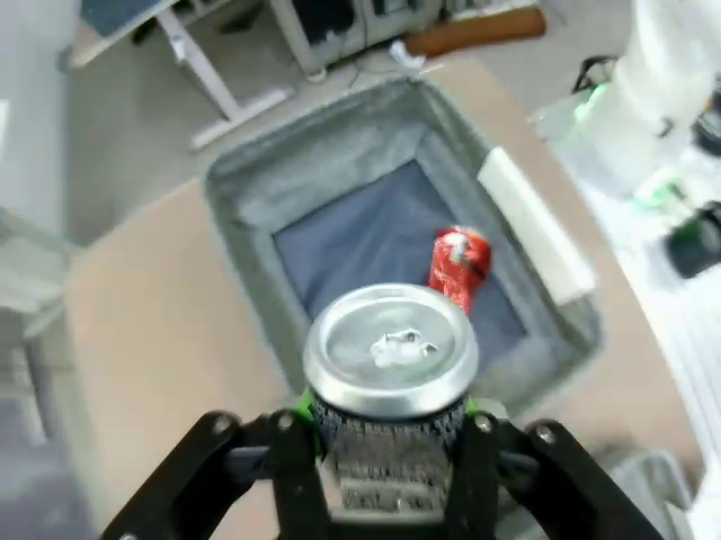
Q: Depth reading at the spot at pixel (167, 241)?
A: About 0.42m.
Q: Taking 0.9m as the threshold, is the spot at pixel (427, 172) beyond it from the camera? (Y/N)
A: N.
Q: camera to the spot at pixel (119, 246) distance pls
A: About 0.42m.
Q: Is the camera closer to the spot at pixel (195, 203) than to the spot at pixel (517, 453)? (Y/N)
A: N.
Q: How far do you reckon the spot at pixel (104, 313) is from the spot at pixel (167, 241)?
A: About 0.11m.
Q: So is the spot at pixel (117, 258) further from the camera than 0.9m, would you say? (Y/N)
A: N.
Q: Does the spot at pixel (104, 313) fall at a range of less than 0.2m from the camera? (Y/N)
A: N.
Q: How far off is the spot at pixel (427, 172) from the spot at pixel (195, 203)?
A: About 0.26m.
